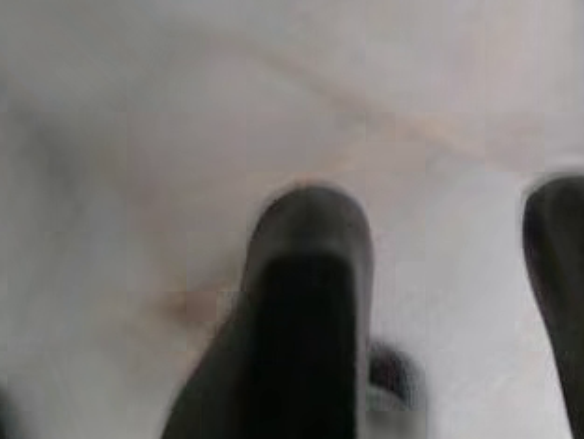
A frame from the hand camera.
Need depth of the spot at (x=415, y=157) from the camera. In cm, please. Round it. Reply in plain English.

From the lens, the spot at (x=415, y=157) is about 62 cm away.

Need depth of the spot at (x=323, y=127) from the camera. In cm, please. Round it. Reply in plain English.

From the lens, the spot at (x=323, y=127) is about 64 cm away.

Need depth of the spot at (x=510, y=122) from the camera. In cm, please. Round it. Reply in plain English.

From the lens, the spot at (x=510, y=122) is about 61 cm away.

Need depth of the spot at (x=484, y=402) from the camera. In cm, please. Round it. Reply in plain English.

From the lens, the spot at (x=484, y=402) is about 59 cm away.

